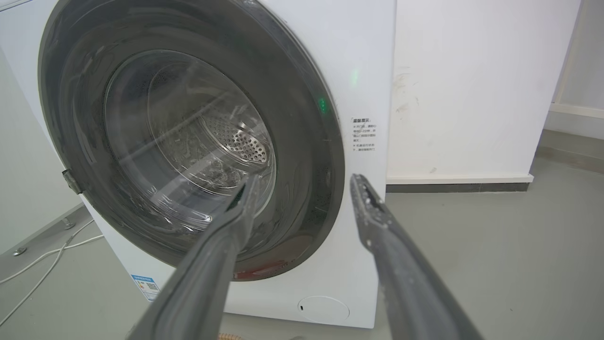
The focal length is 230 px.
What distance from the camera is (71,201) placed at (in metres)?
1.044

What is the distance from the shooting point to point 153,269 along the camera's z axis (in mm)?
558

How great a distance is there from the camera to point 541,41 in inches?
26.25

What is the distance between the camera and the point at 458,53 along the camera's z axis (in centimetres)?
72.7

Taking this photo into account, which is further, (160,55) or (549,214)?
(549,214)

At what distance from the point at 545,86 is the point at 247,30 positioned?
986mm

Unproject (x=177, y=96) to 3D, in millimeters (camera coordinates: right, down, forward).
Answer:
(-200, -116, 379)

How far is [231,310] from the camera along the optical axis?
1.931 feet

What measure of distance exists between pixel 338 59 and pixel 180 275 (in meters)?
0.279

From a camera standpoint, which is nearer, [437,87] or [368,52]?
[368,52]

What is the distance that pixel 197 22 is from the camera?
0.249 metres

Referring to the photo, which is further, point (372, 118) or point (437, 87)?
point (437, 87)

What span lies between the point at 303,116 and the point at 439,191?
3.089 feet

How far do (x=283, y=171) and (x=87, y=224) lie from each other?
1.283m

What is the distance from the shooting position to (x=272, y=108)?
0.922ft

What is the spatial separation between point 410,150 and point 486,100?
0.954ft

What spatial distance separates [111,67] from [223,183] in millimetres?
250

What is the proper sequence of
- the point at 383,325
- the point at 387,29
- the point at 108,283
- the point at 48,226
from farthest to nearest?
the point at 48,226 → the point at 108,283 → the point at 383,325 → the point at 387,29

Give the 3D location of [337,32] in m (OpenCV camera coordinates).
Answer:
(0.043, -0.154, 0.267)

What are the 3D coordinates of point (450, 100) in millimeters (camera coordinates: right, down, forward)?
(523, -230, 800)

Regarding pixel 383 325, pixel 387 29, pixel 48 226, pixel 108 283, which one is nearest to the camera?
pixel 387 29

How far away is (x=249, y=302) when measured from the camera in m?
0.559

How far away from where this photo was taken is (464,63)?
73.8 centimetres
